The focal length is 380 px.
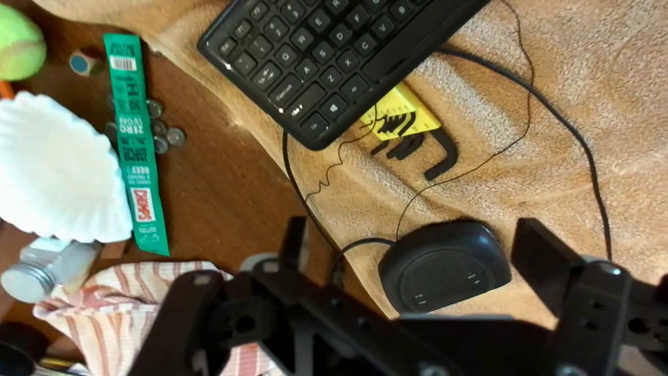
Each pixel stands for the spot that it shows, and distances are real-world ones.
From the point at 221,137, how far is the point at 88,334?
376 mm

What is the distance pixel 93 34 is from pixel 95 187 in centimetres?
16.1

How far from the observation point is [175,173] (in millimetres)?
422

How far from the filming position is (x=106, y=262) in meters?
0.490

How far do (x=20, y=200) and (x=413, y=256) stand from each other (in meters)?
0.405

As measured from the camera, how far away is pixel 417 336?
8.1 cm

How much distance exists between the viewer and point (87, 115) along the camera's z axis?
0.395 metres

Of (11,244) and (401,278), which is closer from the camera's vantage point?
(401,278)

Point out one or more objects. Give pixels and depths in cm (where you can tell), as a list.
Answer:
- black cord (368,240)
- tan towel (543,182): 38.3 cm
- dark hex keys (449,152): 37.4 cm

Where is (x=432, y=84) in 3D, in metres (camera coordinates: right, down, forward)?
(0.085, -0.093, 0.339)

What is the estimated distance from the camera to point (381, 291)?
0.459m

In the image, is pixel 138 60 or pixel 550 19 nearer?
pixel 550 19

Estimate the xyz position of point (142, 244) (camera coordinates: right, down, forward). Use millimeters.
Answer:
(-228, 65, 449)

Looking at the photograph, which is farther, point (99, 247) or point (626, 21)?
point (99, 247)

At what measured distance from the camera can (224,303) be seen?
0.108 m

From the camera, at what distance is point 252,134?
394mm

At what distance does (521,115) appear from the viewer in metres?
0.361

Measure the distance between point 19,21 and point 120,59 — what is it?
8.2 cm
